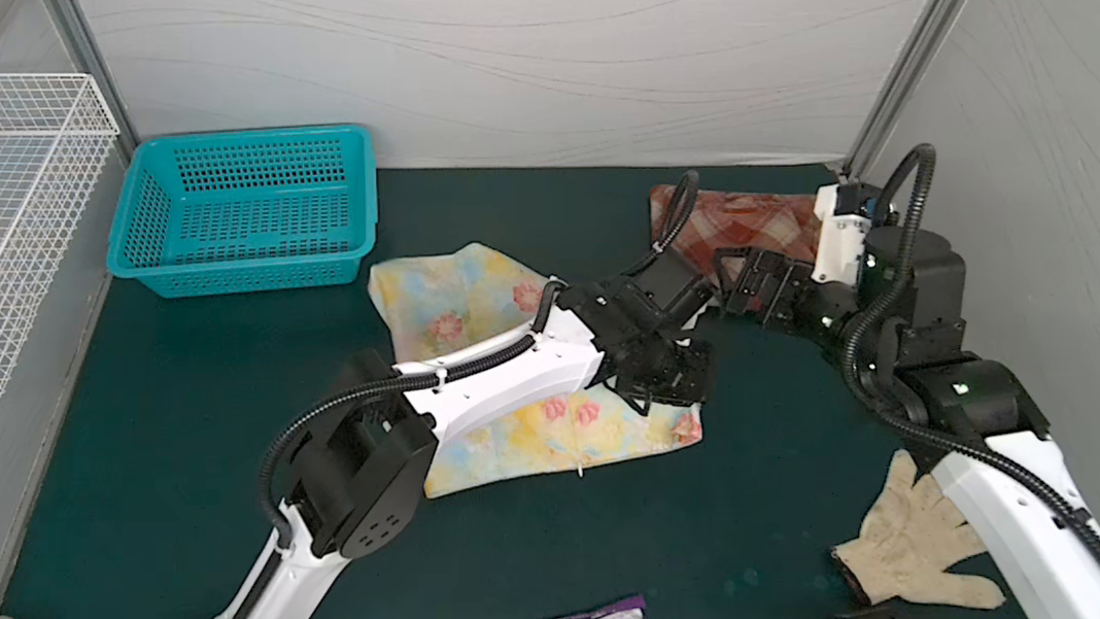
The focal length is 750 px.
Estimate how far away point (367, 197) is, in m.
1.063
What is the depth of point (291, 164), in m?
1.180
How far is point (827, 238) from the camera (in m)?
0.666
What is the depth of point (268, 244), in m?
1.140
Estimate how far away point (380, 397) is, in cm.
55.8
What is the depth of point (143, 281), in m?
1.025
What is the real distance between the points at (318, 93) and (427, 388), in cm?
72.9
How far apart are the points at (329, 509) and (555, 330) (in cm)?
22.3
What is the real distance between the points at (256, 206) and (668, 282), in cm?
72.2
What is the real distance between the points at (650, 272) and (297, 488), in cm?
36.6
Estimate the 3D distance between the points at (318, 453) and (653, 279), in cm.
34.2
